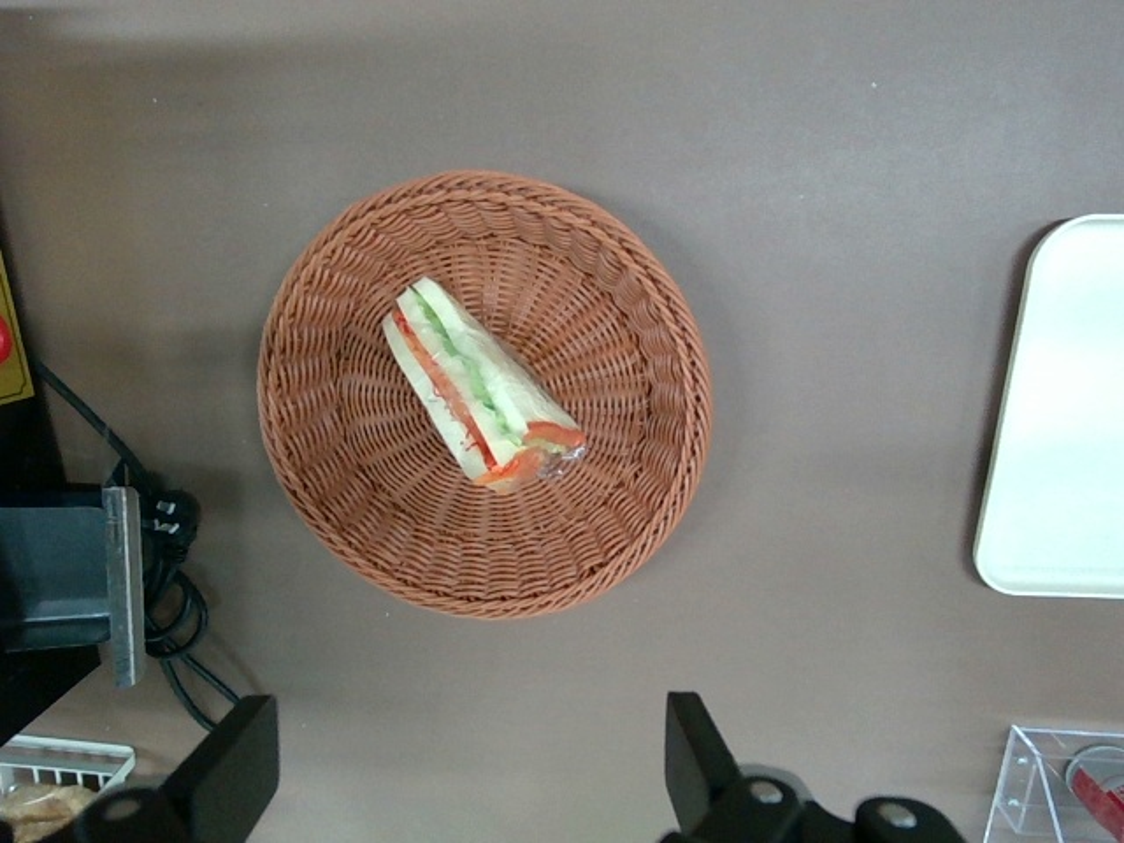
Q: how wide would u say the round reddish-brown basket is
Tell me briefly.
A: Maybe 29 centimetres.
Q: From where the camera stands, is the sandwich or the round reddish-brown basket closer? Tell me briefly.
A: The sandwich is closer to the camera.
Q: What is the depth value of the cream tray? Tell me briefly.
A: The camera is 46 centimetres from the cream tray.
